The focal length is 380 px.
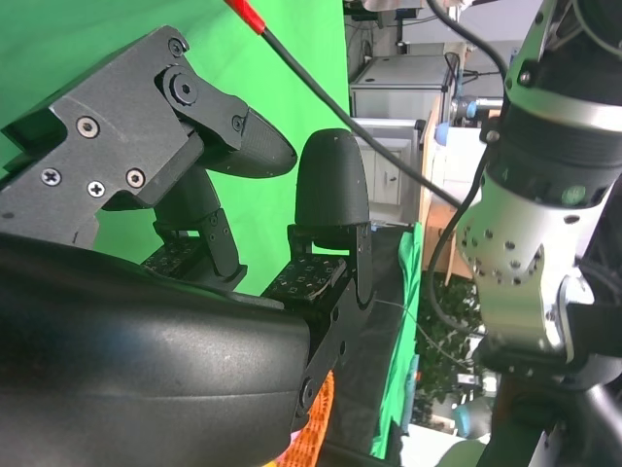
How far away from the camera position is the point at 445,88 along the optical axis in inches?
90.63

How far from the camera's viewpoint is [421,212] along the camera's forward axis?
209.4 cm

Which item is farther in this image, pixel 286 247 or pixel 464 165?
pixel 464 165

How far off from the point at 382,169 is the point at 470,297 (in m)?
2.754

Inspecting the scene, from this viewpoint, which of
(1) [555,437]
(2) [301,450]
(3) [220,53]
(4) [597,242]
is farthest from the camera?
(4) [597,242]

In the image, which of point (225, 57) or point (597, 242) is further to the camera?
point (597, 242)

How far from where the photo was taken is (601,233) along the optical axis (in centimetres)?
470.4

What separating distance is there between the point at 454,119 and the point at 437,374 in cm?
275.8

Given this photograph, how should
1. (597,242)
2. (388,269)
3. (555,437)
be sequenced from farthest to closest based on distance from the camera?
1. (597,242)
2. (388,269)
3. (555,437)

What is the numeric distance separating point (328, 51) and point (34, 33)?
1.454 ft

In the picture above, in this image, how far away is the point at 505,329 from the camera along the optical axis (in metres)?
0.224

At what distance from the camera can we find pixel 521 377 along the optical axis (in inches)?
8.65

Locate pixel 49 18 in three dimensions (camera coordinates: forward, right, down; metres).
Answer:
(0.193, -0.139, -0.110)

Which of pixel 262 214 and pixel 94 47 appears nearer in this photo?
pixel 94 47

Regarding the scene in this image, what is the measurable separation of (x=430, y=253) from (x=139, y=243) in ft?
7.675

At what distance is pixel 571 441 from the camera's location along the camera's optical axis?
0.696 ft

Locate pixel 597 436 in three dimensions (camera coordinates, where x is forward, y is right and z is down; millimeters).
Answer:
(207, 155, 113)

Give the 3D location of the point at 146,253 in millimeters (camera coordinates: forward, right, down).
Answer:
(266, -121, 15)

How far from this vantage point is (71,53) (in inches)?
8.10

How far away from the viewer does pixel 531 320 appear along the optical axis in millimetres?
210

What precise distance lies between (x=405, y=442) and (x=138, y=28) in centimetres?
207.7

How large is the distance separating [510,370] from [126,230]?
0.259 meters

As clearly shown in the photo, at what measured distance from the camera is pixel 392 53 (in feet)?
11.091
